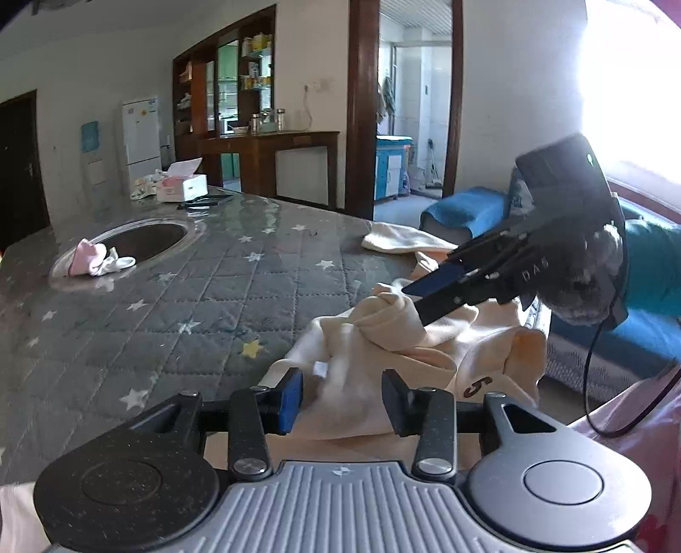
[request] is the surface at 563,124 nearer to camera compared to the surface at 319,60
Write 1 for yes and 0 for no.
[reply] 1
[request] Is the grey fuzzy glove near 591,280 more than 0.33 metres from where the picture was taken? Write 1 for yes and 0 for no.
[reply] 0
[request] Give me the range from the camera to the surface at 168,217.
[reply] ~0.594 metres
[request] Give me the depth of the surface at 361,203.
[reply] ~2.460 metres
[request] Quick one: depth of the surface at 110,418?
[reply] ~0.172 metres
[request] I need the actual distance from the grey fuzzy glove near 591,280 to the surface at 110,418, not the on-screen one.
[reply] ~0.377 metres
[request] Looking at this photo, what's the depth of the surface at 429,104?
[reply] ~3.462 metres
[request] Where along the depth axis is the surface at 541,261, counting from the camera?
[reply] ~0.173 metres
